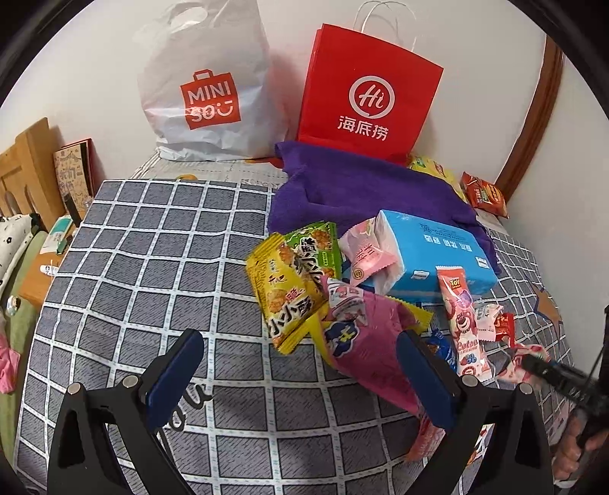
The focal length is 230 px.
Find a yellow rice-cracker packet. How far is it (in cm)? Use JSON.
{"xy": [288, 296], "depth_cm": 17.1}
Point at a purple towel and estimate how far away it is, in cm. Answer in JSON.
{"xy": [343, 188], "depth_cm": 35.6}
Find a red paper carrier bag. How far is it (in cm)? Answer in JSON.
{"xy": [369, 90], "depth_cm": 31.0}
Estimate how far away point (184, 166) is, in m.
0.339
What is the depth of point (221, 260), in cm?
22.0
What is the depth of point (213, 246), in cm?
23.2
